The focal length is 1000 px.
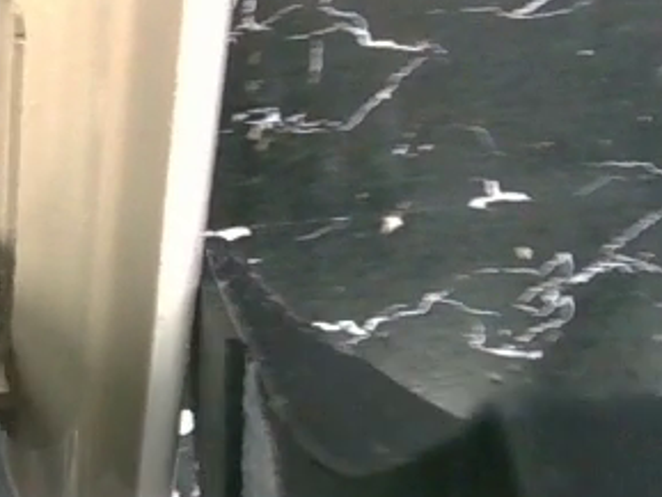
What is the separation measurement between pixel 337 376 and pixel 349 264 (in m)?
0.25

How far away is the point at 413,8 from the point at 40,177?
267mm

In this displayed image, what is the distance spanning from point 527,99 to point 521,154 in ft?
0.06

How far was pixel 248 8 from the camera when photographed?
38.0 cm

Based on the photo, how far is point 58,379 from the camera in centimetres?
12.0

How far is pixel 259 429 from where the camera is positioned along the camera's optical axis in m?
0.08

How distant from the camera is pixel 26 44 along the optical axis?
106 mm

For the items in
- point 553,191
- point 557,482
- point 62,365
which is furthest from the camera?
point 553,191

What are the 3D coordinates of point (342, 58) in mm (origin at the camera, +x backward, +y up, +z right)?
(-362, 69, 3)

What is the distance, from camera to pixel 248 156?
366 millimetres

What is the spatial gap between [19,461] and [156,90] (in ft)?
0.19

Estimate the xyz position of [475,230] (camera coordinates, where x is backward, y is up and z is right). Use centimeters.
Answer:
(-33.4, 0.7, 4.4)

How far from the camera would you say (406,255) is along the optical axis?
0.34 metres

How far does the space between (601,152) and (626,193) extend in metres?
0.01

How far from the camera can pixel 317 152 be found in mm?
358

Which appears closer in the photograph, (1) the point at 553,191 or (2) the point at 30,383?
(2) the point at 30,383

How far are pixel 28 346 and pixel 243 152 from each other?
0.820 feet

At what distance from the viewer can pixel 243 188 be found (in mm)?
363

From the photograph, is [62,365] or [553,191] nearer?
[62,365]

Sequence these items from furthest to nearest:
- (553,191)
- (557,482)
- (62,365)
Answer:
(553,191), (62,365), (557,482)

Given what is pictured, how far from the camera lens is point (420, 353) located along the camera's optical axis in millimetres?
331

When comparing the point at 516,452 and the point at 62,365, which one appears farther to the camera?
the point at 62,365

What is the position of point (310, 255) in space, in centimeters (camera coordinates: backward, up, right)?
(-34.9, -0.2, -0.9)
